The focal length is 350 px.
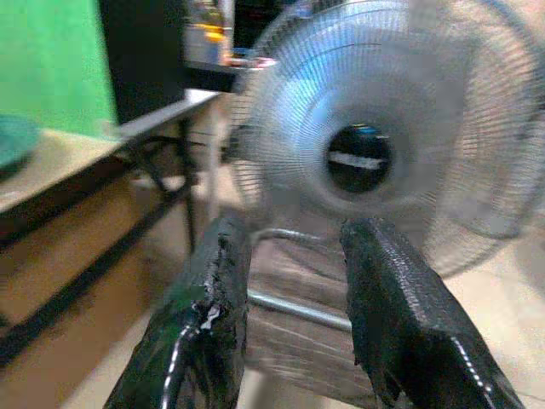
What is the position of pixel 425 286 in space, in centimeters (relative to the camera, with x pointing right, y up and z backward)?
(2.9, -1.6, -6.5)

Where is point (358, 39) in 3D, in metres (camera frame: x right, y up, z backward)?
(0.103, 0.193, -0.413)

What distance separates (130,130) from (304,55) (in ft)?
0.915

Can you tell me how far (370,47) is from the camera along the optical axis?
1.343 feet

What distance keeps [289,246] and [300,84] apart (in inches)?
14.12

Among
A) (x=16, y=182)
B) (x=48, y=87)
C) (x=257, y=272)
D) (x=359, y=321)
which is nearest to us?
(x=359, y=321)

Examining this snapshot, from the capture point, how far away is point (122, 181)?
2.721 feet

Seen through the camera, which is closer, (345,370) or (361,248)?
(361,248)

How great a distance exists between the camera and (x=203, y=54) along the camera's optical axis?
87.1 cm

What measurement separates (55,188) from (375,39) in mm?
412

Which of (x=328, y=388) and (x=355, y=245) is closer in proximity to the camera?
(x=355, y=245)

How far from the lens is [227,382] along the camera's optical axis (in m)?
0.068

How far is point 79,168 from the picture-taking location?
0.421 metres

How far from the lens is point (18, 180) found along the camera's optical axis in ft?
1.264

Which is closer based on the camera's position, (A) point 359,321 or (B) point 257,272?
(A) point 359,321

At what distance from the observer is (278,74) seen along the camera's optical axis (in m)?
0.458

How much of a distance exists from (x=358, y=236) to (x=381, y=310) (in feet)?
0.065

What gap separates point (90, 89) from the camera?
0.472 m

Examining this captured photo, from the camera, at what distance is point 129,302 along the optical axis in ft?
3.082

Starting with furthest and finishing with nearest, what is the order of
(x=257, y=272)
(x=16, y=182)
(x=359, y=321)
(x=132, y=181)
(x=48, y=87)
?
(x=132, y=181), (x=257, y=272), (x=48, y=87), (x=16, y=182), (x=359, y=321)

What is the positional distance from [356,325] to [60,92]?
0.548 meters

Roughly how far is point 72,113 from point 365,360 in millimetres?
546

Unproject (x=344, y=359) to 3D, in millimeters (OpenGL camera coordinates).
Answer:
(112, -244, -533)
